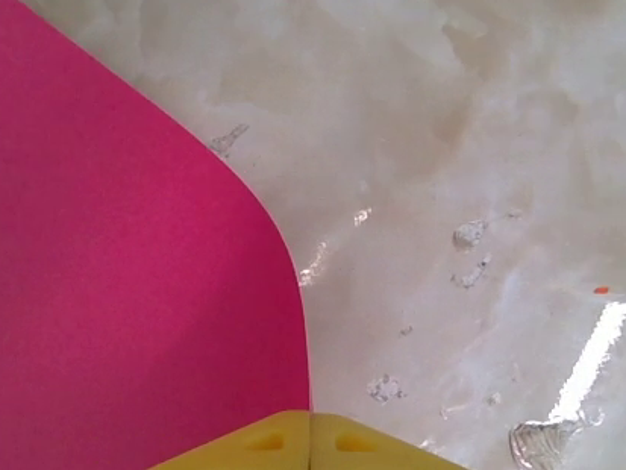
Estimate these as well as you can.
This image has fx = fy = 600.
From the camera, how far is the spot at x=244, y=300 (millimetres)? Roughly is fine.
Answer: approximately 154 millimeters
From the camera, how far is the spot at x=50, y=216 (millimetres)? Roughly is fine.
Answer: approximately 155 millimeters
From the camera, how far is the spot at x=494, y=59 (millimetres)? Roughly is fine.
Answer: approximately 171 millimeters
